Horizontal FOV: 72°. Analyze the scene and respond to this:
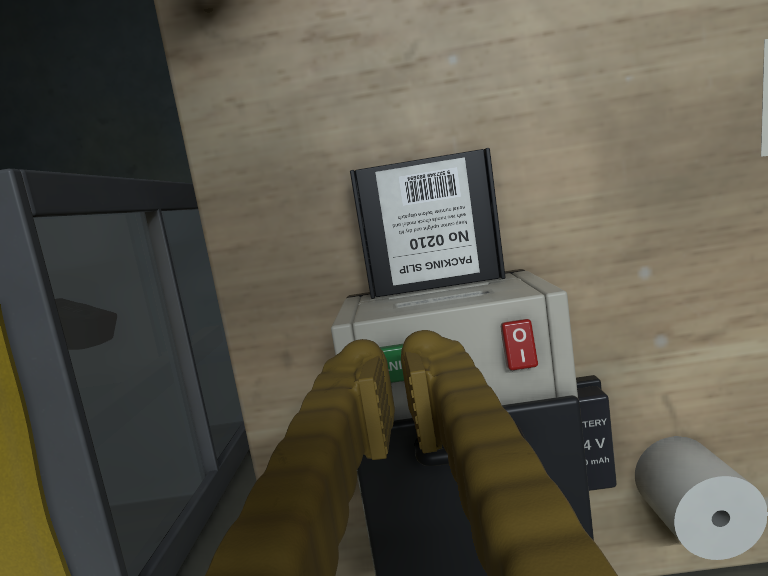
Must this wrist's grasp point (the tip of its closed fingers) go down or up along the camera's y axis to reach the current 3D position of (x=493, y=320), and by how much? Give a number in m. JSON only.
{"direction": "up", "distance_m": 0.024}

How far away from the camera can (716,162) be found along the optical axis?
36.3 cm

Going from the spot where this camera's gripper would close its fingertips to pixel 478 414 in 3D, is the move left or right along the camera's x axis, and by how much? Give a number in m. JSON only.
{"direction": "right", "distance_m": 0.021}

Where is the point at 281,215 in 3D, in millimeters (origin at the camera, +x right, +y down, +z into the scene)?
(-73, -52, 375)

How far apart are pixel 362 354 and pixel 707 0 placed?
13.22 inches

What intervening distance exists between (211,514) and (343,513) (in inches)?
21.53

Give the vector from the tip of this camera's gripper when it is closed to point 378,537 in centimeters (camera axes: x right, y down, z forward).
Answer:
(-0.9, 9.9, 6.8)

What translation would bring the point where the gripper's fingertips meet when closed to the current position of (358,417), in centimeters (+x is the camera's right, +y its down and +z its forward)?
(-1.5, 0.6, -3.8)

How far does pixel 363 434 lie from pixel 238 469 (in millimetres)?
593

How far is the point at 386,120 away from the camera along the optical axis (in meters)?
0.363

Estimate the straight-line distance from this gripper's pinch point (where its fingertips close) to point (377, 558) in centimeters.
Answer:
13.3

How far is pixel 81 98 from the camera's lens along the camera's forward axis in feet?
3.986

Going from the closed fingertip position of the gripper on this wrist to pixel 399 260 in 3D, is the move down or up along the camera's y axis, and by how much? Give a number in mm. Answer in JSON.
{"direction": "up", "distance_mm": 60}

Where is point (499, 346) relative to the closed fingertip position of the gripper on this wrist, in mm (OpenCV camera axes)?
(57, -10, 58)

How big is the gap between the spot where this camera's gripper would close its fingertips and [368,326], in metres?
0.063

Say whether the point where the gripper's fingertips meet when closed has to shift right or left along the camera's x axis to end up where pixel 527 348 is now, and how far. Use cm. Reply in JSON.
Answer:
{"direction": "right", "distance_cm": 7.0}

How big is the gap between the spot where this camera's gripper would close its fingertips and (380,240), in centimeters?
13.8

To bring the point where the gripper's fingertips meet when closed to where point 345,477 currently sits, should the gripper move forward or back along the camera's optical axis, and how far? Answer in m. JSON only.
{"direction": "back", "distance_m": 0.069}

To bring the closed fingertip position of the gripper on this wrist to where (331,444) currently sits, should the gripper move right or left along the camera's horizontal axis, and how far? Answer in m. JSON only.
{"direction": "left", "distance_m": 0.021}

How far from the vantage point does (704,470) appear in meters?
0.349
